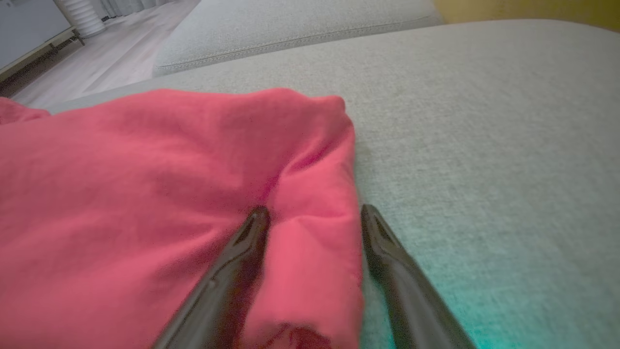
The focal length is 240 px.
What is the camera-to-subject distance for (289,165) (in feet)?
0.337

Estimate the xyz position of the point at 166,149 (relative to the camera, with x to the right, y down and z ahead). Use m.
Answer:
(-0.058, -0.018, 0.095)

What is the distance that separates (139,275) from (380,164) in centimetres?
10.9

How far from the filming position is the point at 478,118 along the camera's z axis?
5.20 inches

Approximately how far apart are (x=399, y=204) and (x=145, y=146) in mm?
108

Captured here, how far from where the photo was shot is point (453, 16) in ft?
1.336

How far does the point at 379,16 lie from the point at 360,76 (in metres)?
0.290

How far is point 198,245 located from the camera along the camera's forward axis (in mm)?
86

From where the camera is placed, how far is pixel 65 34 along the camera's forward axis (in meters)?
1.890

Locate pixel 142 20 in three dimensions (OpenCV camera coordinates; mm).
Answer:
(-1689, -1746, 2309)

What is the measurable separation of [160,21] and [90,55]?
686 millimetres

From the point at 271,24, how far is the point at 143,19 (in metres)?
2.986

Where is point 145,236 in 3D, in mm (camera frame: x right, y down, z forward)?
(-59, 15, 84)

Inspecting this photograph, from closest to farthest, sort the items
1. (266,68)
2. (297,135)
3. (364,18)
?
(297,135)
(266,68)
(364,18)

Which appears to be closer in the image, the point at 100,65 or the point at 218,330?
the point at 218,330

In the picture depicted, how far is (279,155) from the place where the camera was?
0.103m

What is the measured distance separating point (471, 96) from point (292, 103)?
12.0 centimetres

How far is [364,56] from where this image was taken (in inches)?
8.07

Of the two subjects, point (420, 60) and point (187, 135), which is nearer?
point (187, 135)

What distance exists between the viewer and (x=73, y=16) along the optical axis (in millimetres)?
2039

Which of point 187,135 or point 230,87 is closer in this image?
point 187,135

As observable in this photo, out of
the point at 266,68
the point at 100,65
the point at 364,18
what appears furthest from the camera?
the point at 100,65

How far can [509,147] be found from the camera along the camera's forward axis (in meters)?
0.115
